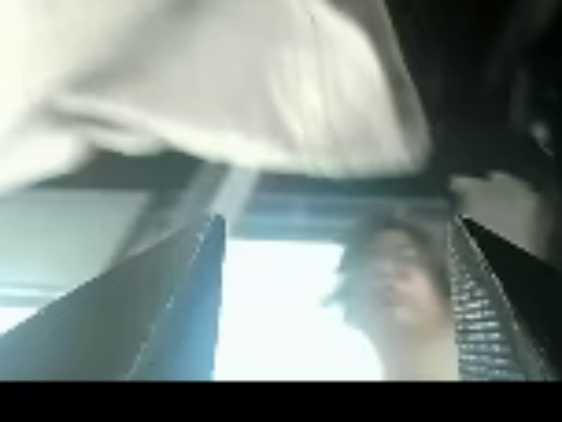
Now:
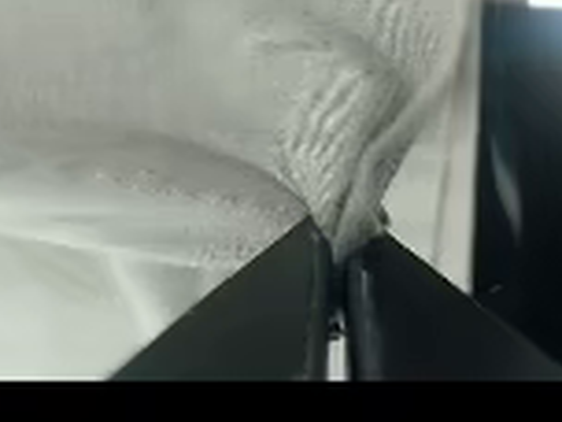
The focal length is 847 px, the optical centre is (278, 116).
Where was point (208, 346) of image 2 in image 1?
on the gripper
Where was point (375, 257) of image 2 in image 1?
on the gripper
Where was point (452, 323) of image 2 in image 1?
on the gripper
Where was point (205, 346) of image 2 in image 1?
on the gripper
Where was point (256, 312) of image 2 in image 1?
on the gripper
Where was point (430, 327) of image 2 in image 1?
on the gripper
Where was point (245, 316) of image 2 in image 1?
on the gripper
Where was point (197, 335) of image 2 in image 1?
on the gripper
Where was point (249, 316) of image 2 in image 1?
on the gripper
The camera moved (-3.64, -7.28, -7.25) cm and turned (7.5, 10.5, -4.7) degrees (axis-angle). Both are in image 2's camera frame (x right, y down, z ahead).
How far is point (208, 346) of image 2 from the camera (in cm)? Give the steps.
Same point in image 1: it moves with the camera, so can't triangulate
Depth ≈ 10.6 cm
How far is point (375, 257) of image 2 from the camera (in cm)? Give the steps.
Same point in image 1: it moves with the camera, so can't triangulate
Depth ≈ 14.0 cm
